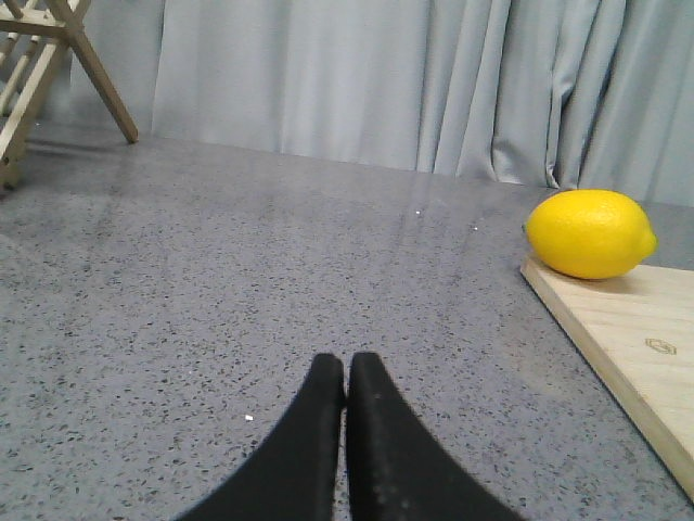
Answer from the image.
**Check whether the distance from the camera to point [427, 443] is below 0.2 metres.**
yes

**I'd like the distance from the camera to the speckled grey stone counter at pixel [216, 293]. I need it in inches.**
14.0 inches

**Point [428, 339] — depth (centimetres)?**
33.4 centimetres

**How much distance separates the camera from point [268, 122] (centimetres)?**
76.5 centimetres

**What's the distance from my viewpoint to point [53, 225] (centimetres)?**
42.9 centimetres

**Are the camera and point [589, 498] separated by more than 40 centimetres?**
no

